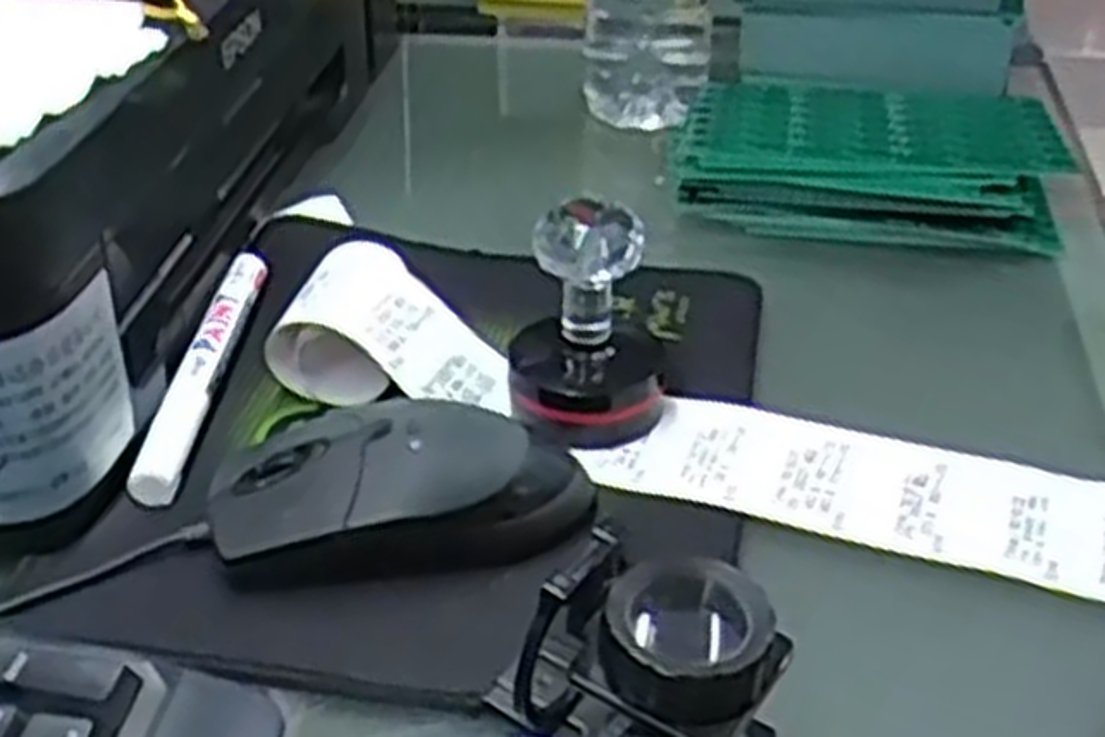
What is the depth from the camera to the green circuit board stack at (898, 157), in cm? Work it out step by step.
Edge pixels: (672, 146), (1076, 170)
Real span across the line of sight ~ 18.3 cm
Span in the image = sqrt((1076 - 672)**2 + (170 - 146)**2) = 405 px
Focal length ~ 1370 px
Depth = focal length * real span / span in the image = 1370 * 18.3 / 405 = 61.9 cm
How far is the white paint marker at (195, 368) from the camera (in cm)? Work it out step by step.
Edge pixels: (253, 251), (143, 507)
Real span across the line of sight ~ 9.9 cm
Span in the image = sqrt((253 - 143)**2 + (507 - 251)**2) = 279 px
Depth = focal length * real span / span in the image = 1370 * 9.9 / 279 = 48.6 cm
